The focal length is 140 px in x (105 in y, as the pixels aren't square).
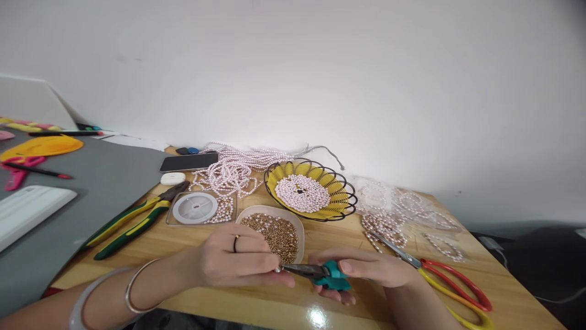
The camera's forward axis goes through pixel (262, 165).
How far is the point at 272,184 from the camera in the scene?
1.131ft

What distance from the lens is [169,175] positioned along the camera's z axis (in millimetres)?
346

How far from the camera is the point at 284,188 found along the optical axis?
0.360 m

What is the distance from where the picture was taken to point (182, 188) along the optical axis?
0.325 meters

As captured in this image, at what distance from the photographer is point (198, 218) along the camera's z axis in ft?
0.905

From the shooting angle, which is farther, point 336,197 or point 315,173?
point 315,173

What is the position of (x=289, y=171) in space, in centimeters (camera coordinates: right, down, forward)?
(7.7, 2.2, 40.6)

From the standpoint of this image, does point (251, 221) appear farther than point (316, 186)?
No

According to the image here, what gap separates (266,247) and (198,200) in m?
0.221

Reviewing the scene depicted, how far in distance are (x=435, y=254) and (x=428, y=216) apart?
12.2cm

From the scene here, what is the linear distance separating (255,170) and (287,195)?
137mm

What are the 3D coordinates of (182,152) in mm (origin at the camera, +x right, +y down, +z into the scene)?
(-239, -54, 426)

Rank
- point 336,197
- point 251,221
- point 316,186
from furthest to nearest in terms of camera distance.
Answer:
point 316,186 > point 336,197 > point 251,221

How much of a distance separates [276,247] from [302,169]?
0.253 m

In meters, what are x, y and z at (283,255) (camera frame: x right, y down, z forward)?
(0.038, 0.210, 0.252)

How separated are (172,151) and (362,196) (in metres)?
0.576

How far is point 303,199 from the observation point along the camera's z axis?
343mm

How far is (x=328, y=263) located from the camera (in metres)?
0.170

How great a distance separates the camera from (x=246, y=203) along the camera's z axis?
33.4 centimetres

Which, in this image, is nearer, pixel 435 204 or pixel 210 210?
pixel 210 210

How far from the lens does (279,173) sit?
38.8 centimetres

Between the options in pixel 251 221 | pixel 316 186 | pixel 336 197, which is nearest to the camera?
pixel 251 221

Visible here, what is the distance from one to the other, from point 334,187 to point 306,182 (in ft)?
0.229
